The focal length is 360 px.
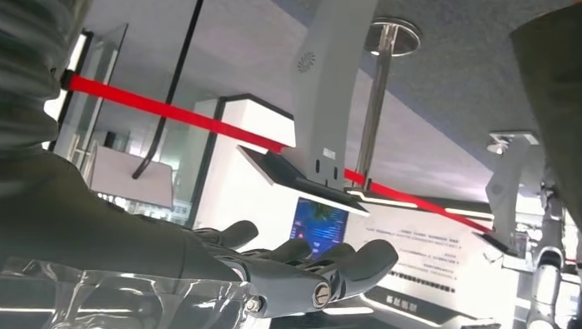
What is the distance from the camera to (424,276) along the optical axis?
6454 millimetres

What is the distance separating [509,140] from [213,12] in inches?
106.07

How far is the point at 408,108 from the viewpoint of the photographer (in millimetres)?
3006

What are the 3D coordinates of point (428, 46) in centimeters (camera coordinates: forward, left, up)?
(207.0, -80.4, 69.4)

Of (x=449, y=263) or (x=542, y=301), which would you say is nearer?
(x=542, y=301)

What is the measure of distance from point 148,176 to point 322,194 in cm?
73.6

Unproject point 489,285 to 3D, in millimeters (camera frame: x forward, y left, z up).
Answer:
(5671, -3207, -1950)

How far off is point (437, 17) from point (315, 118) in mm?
1032

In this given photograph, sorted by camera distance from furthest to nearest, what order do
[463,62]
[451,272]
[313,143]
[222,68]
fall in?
[451,272] → [222,68] → [463,62] → [313,143]

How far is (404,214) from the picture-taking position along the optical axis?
7.104 meters

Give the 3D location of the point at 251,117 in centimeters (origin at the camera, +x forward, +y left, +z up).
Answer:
(336.4, 36.7, 44.4)

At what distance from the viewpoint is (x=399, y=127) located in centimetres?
348.5

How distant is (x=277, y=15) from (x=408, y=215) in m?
5.816

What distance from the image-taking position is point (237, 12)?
2.115 metres

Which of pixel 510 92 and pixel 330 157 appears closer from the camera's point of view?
pixel 330 157

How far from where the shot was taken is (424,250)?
260.04 inches

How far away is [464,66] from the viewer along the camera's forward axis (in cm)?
217.4

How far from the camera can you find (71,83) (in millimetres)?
1145

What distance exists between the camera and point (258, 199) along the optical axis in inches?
137.02

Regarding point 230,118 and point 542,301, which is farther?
point 230,118

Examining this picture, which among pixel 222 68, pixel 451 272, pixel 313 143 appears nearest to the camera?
pixel 313 143

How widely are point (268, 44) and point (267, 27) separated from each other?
0.209 metres

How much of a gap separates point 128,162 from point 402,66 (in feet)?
5.864
